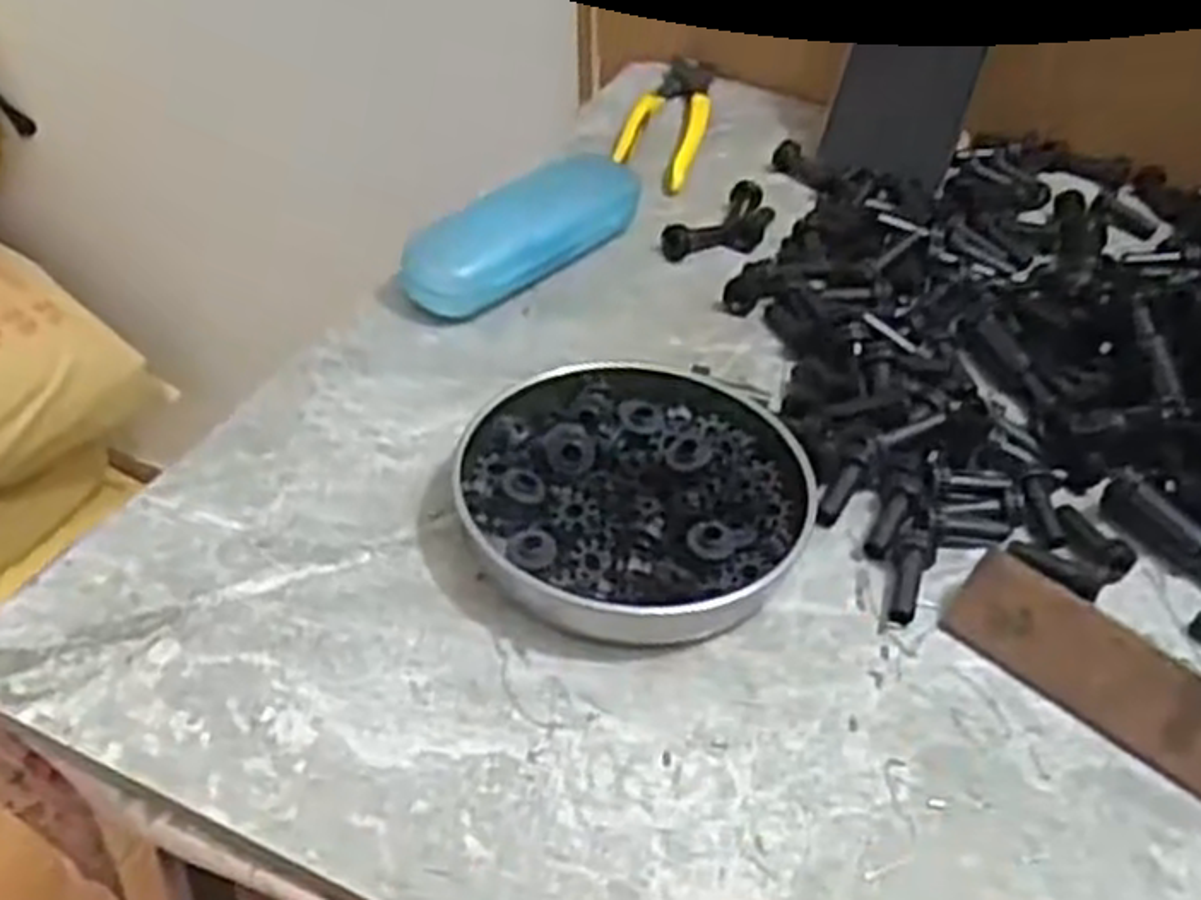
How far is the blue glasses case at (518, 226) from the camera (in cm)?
63.3
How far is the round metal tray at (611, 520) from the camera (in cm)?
50.0
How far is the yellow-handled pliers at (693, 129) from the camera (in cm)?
75.9
